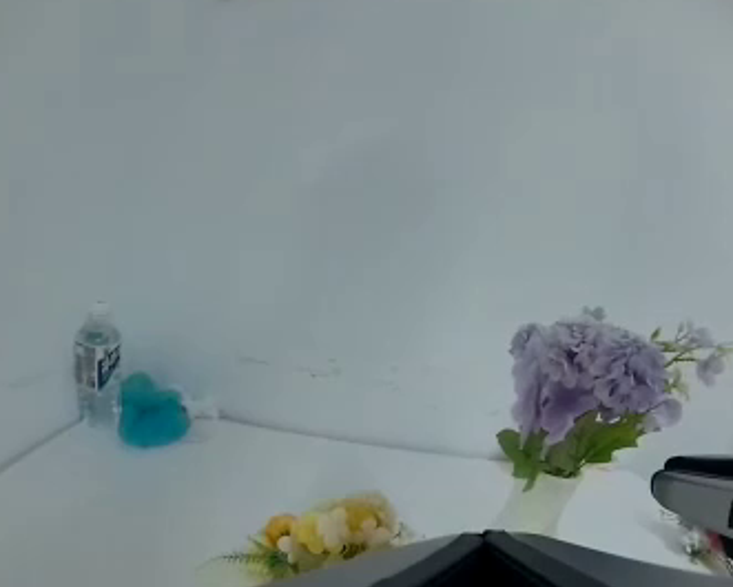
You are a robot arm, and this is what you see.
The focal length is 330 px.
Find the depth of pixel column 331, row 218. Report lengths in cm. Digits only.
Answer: 62.1
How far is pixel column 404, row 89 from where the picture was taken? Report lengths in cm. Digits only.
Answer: 60.8
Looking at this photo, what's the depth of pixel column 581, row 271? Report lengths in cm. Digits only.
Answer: 59.8
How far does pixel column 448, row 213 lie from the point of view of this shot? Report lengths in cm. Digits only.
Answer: 61.0
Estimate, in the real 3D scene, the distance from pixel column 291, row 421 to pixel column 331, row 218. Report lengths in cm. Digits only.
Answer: 38.5
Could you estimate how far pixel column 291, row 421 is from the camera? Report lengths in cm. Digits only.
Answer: 63.5
